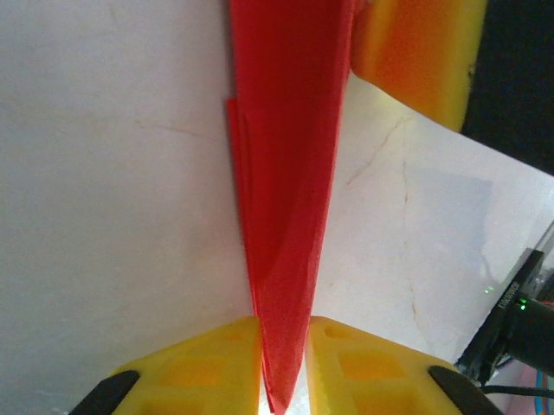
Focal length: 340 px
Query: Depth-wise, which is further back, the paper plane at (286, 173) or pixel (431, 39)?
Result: the paper plane at (286, 173)
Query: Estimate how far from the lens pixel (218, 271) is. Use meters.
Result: 0.088 m
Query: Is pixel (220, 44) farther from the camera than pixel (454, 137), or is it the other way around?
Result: pixel (454, 137)
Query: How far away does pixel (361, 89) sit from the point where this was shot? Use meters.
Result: 0.105 m
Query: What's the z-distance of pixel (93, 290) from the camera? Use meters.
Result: 0.068 m
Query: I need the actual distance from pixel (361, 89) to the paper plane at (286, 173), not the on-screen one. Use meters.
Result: 0.042 m
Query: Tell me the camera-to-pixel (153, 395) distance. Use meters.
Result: 0.057 m
